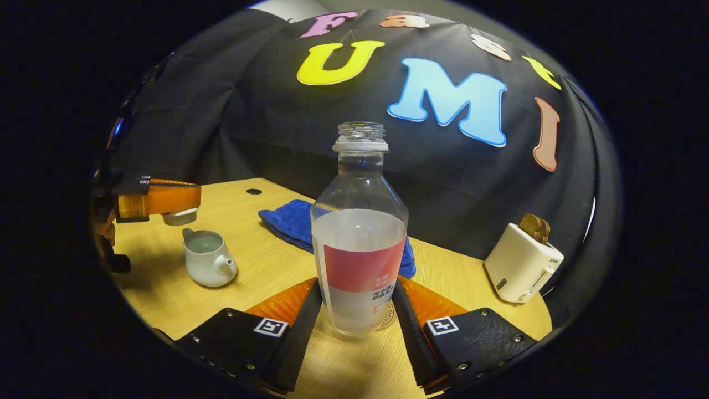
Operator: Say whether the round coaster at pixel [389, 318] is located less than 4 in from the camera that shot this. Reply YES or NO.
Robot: NO
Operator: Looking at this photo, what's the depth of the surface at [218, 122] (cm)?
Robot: Its depth is about 58.8 cm.
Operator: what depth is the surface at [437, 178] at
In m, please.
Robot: Approximately 0.453 m.
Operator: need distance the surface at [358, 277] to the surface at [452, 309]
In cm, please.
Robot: Roughly 6.1 cm in a straight line.
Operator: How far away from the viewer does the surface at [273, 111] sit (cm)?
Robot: Estimated at 57.1 cm.
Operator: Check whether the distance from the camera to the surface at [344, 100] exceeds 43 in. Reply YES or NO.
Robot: NO
